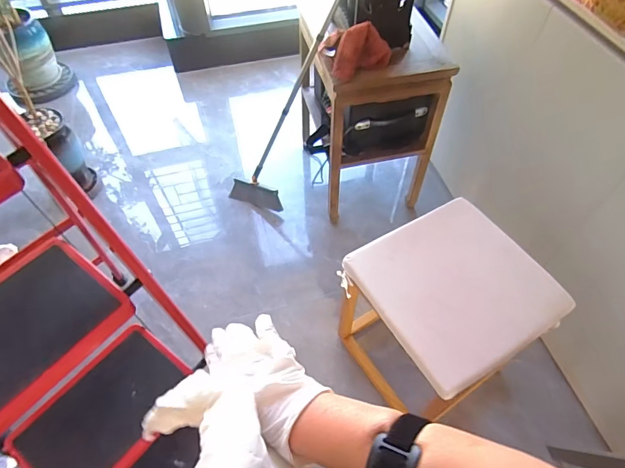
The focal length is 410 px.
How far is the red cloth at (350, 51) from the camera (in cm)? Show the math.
Edge pixels: (332, 69), (390, 48)
True size ≈ 16.8 cm
Size in the image = √((390 − 332)² + (69 − 48)²) = 62 px
Depth = focal length × true size / size in the image = 410 × 16.8 / 62 = 111.1 cm
